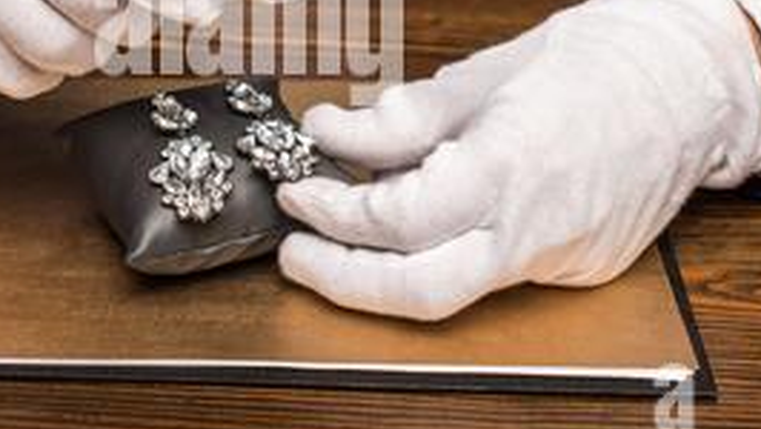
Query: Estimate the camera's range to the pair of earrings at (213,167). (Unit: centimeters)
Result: 76.6 centimeters
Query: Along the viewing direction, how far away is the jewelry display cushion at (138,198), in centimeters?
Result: 76.2 centimeters
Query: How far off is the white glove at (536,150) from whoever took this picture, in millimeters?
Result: 750 millimeters
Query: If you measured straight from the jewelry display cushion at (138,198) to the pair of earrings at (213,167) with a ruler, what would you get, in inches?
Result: 1.0 inches
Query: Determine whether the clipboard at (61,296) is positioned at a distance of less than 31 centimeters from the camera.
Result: No
